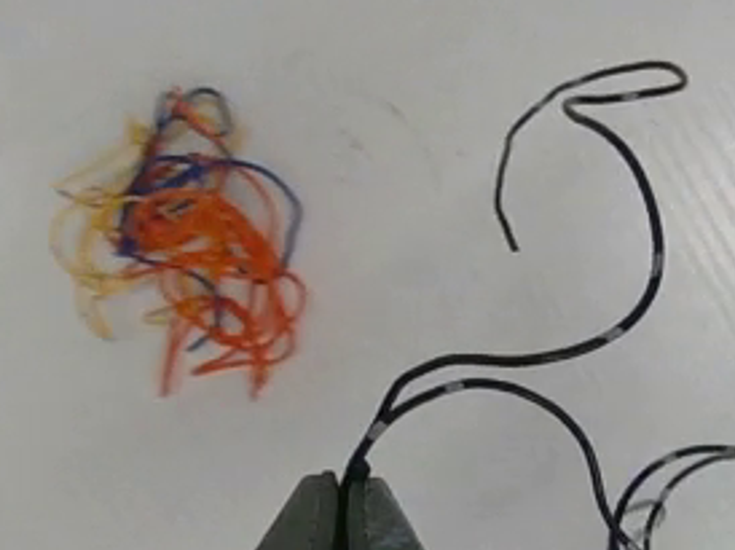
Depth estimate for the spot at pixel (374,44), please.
34.7 cm
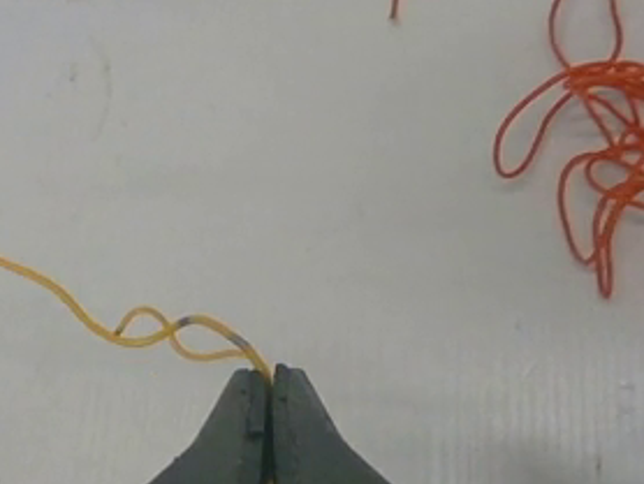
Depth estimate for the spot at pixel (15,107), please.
37.3 cm
